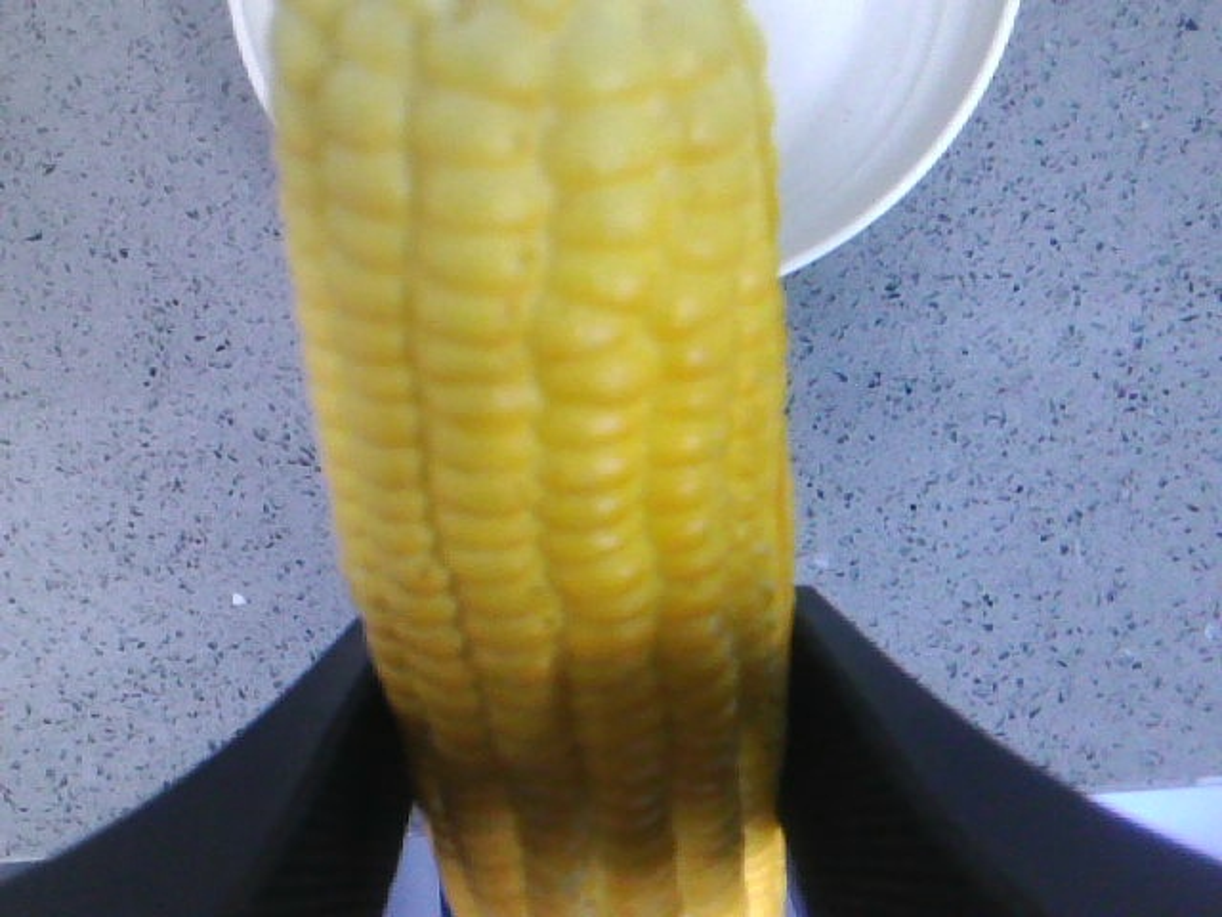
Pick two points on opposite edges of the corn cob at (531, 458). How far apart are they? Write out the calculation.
True size ≈ 4.4 cm
Edge pixels: (325, 469), (786, 445)
Size in the image = sqrt((786 - 325)^2 + (469 - 445)^2) = 462 px
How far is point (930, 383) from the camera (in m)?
0.243
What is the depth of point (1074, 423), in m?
0.239
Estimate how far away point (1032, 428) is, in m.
0.240
